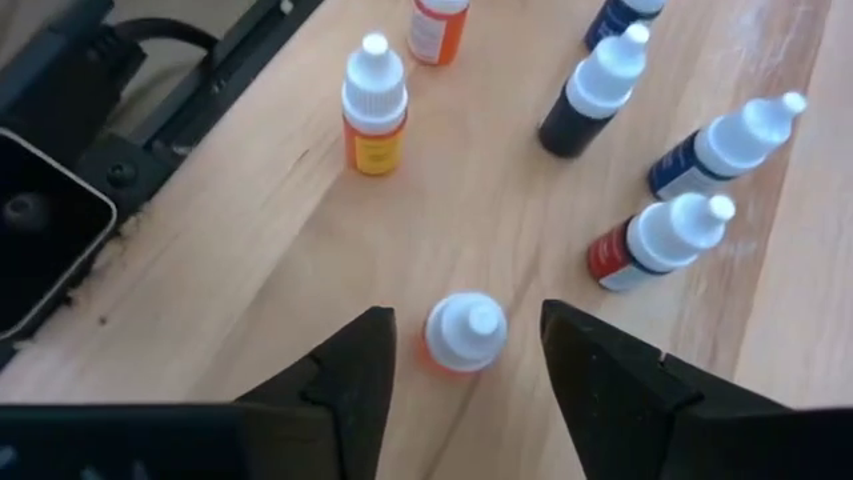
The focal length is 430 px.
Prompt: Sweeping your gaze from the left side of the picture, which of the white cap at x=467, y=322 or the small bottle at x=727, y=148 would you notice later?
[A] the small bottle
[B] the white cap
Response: [A]

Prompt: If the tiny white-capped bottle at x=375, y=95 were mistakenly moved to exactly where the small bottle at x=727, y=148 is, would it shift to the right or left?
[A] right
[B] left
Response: [A]

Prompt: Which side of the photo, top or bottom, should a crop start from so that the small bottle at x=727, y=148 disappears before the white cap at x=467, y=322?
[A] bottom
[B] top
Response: [B]

